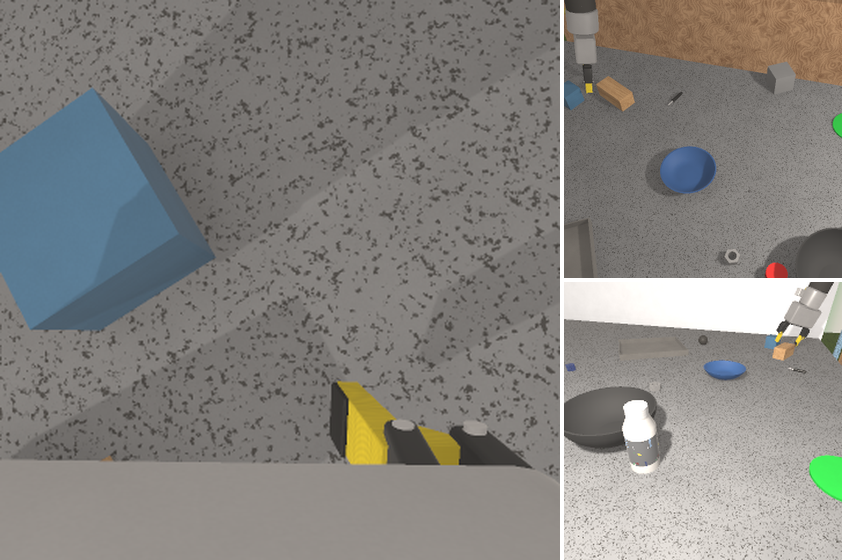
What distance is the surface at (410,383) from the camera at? 177 mm from the camera.
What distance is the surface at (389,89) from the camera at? 186 mm from the camera.
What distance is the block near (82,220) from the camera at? 143 mm from the camera.
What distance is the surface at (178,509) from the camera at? 61 mm from the camera.
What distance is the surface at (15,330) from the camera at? 190 mm from the camera.
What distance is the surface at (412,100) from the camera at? 185 mm from the camera.
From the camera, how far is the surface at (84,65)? 197 mm.
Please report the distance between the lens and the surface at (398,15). That's 188 mm.
